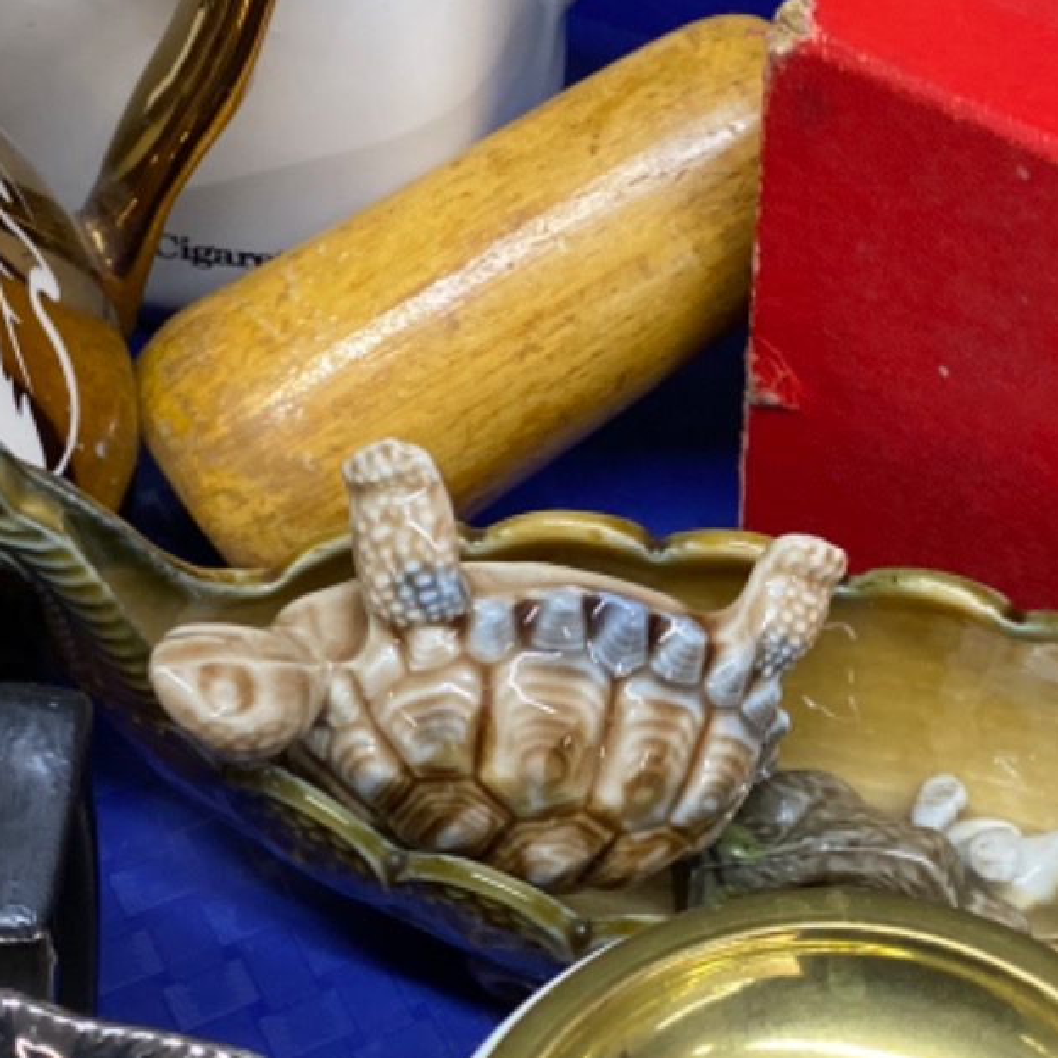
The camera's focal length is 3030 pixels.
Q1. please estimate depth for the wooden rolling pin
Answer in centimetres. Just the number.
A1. 50.9

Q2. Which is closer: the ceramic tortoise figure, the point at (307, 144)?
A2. ceramic tortoise figure

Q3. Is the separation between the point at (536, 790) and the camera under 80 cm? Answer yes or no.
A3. Yes

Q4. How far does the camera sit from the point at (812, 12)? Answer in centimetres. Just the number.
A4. 46.4

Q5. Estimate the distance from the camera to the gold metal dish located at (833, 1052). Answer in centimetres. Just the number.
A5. 39.2

